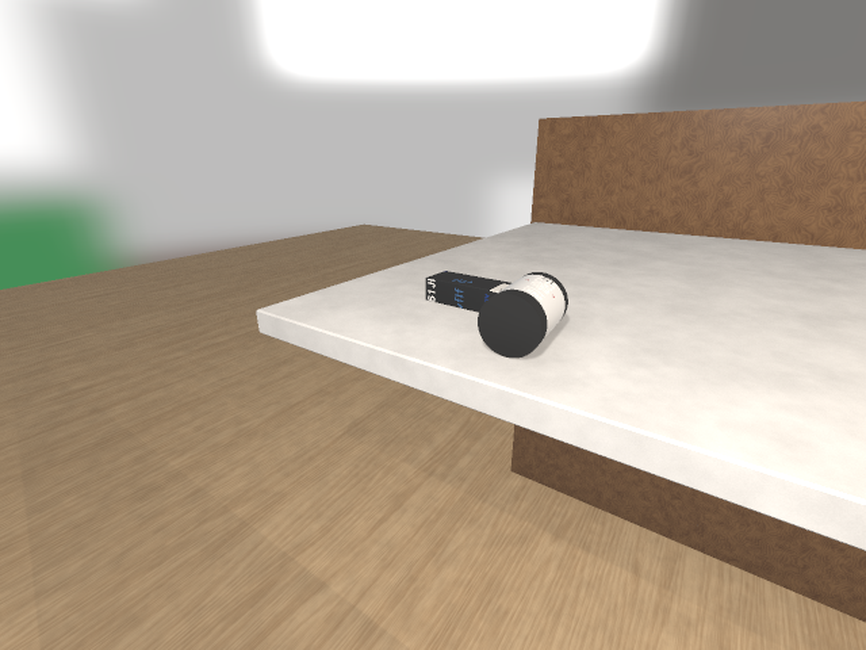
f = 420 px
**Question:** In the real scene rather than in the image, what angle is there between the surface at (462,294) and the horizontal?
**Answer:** approximately 90 deg

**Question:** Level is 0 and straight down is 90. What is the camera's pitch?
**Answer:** approximately 22 deg

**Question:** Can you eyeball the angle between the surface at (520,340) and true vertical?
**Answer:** approximately 0 deg

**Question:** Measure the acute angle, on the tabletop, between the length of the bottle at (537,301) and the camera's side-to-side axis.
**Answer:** approximately 59 deg

